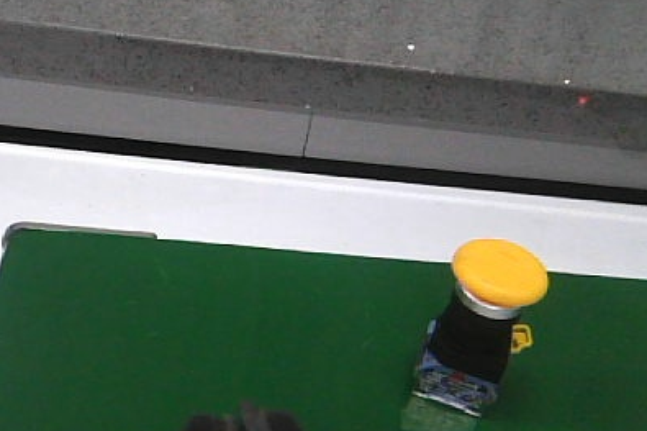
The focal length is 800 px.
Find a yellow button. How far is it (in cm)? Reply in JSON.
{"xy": [497, 269], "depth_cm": 33.5}
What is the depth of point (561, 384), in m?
0.384
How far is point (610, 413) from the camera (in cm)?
37.3
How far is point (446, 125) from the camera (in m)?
0.582
